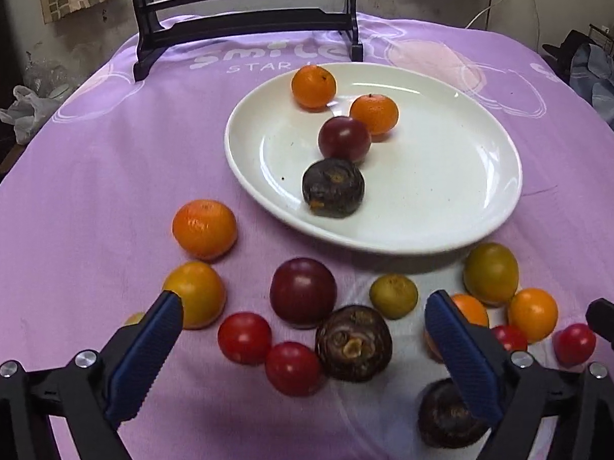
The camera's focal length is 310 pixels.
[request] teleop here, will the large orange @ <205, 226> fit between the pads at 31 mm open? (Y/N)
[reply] N
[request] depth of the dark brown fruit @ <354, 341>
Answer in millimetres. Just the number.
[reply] 148
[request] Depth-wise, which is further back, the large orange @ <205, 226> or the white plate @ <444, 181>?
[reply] white plate
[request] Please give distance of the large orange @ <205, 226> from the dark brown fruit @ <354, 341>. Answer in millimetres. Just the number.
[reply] 113
